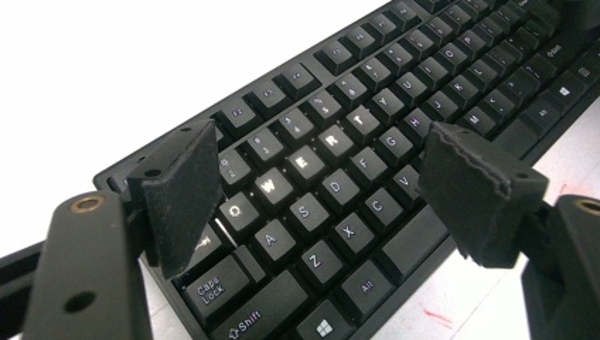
less depth (point (85, 24) vs point (326, 223)): Point (326, 223)
point (423, 97) range from camera: 168 millimeters
point (365, 228) camera distance: 134 millimeters
closer one (point (535, 261), point (81, 176)): Point (535, 261)
point (24, 163) z distance from camera: 154 millimeters
distance between point (326, 223) and point (24, 163): 154 millimeters
straight-line distance point (423, 97) to point (85, 24): 213 millimeters
